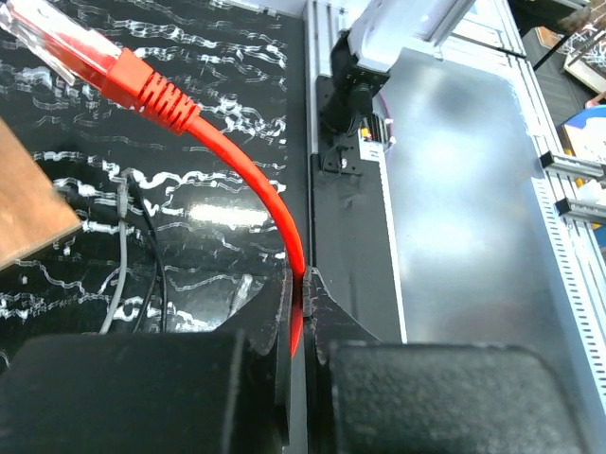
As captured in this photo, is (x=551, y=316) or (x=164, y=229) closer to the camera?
(x=164, y=229)

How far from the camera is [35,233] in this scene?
0.402 meters

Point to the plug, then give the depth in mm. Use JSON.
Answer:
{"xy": [55, 39], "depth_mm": 81}

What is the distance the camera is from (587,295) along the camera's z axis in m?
0.647

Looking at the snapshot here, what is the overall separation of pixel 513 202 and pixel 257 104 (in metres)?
0.502

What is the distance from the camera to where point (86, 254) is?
0.421 meters

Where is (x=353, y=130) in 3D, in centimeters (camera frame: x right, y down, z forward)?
(7.9, -16.1, 59.1)

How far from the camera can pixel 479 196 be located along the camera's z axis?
0.665 meters

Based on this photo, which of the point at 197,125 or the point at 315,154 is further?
the point at 315,154

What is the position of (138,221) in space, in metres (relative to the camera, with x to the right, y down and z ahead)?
(-0.205, -0.011, 0.455)

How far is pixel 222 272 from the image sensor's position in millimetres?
463

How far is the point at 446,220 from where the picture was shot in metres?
0.615

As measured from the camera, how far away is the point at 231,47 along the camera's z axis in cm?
62.5

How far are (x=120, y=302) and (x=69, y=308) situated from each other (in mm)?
50

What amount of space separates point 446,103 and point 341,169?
329 mm

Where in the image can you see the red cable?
(273, 203)

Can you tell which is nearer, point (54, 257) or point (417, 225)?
point (54, 257)

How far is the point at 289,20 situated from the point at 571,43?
3106 millimetres

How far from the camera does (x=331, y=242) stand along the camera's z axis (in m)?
0.527
